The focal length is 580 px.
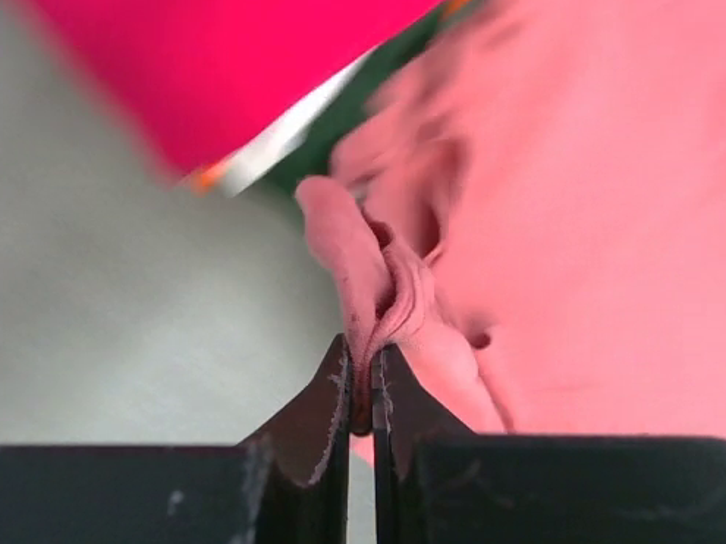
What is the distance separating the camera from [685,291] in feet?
1.29

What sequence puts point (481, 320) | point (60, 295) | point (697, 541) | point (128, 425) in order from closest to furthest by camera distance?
point (697, 541) → point (60, 295) → point (128, 425) → point (481, 320)

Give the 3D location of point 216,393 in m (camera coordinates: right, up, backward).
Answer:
(-0.074, -0.062, -0.294)

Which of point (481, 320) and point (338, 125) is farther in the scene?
point (481, 320)

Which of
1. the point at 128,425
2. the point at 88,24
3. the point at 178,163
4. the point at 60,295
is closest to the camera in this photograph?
the point at 88,24

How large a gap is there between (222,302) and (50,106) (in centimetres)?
11.3

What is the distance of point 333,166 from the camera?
285 millimetres

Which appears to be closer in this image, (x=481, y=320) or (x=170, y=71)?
(x=170, y=71)

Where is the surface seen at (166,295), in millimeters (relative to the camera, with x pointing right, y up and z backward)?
(-94, -11, -277)

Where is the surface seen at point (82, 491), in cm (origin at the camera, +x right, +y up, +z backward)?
(-1.6, -1.2, -3.2)

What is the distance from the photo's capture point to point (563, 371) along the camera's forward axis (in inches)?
14.51

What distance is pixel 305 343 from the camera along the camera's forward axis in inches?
12.00

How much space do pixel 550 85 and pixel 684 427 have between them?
0.28 m

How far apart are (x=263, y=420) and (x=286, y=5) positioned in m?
0.21

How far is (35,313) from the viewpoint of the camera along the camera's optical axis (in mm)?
258

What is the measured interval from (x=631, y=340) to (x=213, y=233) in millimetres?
283

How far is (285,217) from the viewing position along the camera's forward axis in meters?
0.29

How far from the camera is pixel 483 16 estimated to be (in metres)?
0.30

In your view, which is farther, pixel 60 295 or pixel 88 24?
pixel 60 295

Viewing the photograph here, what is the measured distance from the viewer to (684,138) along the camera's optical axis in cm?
36.7

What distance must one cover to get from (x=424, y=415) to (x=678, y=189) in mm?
352

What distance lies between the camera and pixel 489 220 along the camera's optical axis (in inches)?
12.86

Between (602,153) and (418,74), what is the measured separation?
132 millimetres
